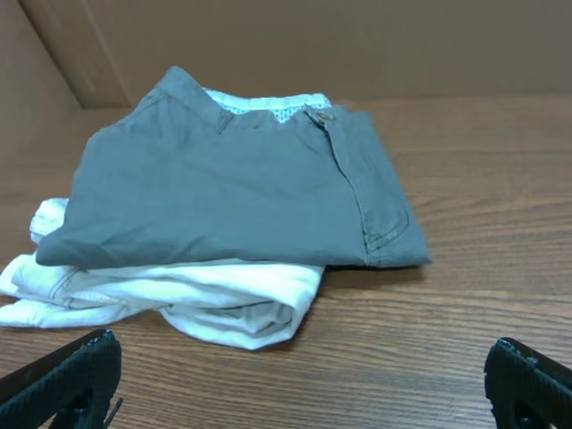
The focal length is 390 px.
Question: Say which is nearer to the lens: the grey garment near [235, 179] or the surface at [339, 384].
Answer: The surface at [339, 384], it seems.

Question: Say which is nearer to the lens: the surface at [468, 352] or the surface at [446, 116].
Answer: The surface at [468, 352], it seems.

Question: Say which is nearer to the lens: the surface at [543, 119] or the surface at [250, 250].
Answer: The surface at [250, 250], it seems.

Question: Say which is nearer to the lens: the surface at [280, 33] or the surface at [564, 148].
Answer: The surface at [564, 148], it seems.

